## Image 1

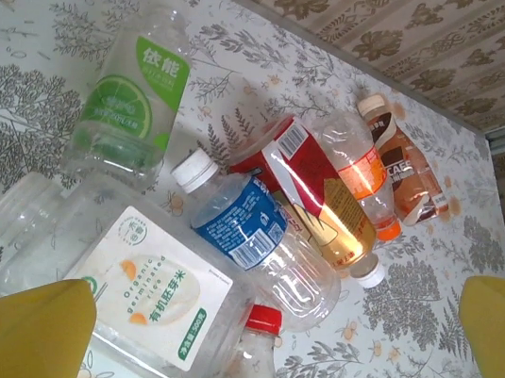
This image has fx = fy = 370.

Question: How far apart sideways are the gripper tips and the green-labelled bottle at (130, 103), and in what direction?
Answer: 9.1 centimeters left

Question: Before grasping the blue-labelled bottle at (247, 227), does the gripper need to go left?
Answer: yep

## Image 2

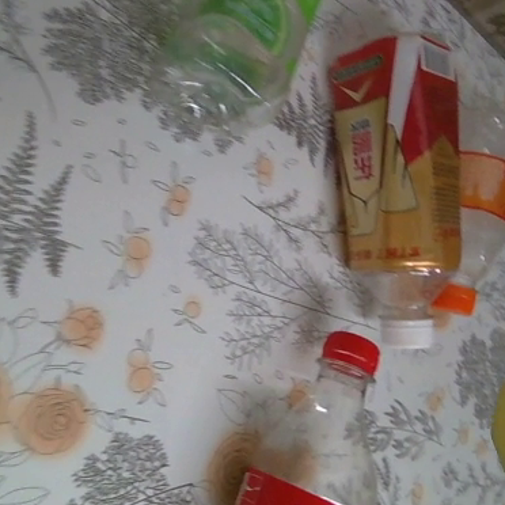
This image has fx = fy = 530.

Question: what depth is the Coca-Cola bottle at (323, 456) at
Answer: approximately 24.6 centimeters

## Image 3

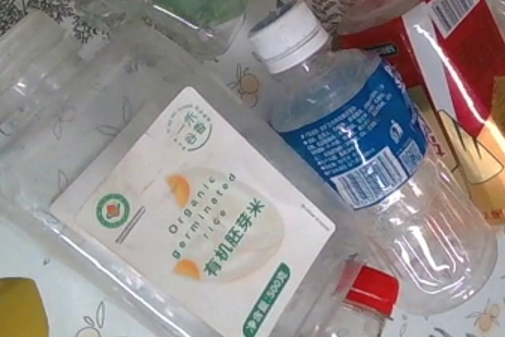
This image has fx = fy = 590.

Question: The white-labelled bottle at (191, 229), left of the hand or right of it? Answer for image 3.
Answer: left

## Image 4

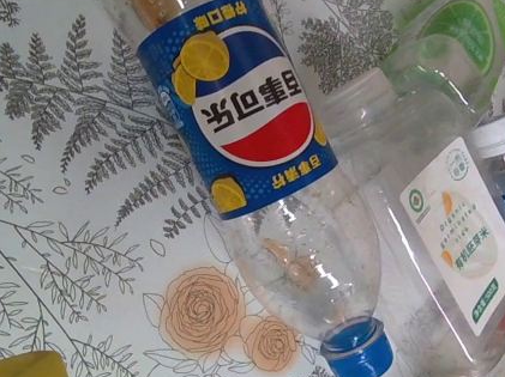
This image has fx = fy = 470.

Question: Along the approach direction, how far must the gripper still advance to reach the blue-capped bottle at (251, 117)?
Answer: approximately 10.1 centimeters

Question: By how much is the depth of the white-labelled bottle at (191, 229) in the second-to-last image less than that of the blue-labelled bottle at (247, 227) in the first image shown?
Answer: 4.8 centimeters

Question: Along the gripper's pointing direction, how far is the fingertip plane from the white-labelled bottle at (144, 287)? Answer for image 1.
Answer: approximately 9.1 centimeters

